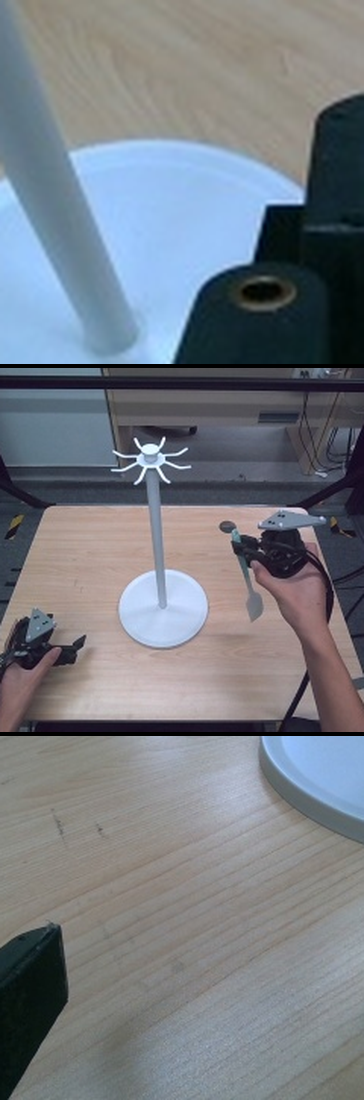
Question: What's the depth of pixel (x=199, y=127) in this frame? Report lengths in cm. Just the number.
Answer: 43.6

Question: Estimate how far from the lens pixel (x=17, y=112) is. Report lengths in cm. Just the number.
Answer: 24.7

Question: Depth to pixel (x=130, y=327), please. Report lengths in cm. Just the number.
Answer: 34.9

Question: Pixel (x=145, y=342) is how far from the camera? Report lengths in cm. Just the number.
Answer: 35.5

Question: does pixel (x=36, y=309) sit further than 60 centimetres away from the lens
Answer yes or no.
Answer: no

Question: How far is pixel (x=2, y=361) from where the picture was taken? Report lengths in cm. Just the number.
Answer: 36.1

